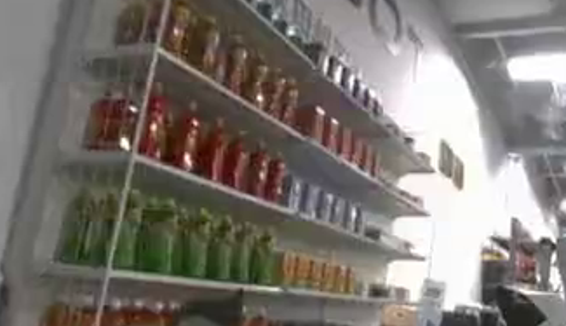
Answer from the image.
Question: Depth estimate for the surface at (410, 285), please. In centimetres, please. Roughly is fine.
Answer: That's 429 cm.

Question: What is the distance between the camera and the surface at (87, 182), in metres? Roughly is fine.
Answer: I'd say 1.77 m.

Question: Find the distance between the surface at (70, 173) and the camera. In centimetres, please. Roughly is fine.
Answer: 176 cm, roughly.

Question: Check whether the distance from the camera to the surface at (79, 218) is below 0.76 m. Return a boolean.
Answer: False

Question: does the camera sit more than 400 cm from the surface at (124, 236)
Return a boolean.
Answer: False

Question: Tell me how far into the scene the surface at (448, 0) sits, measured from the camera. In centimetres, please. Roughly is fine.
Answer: It's about 489 cm away.

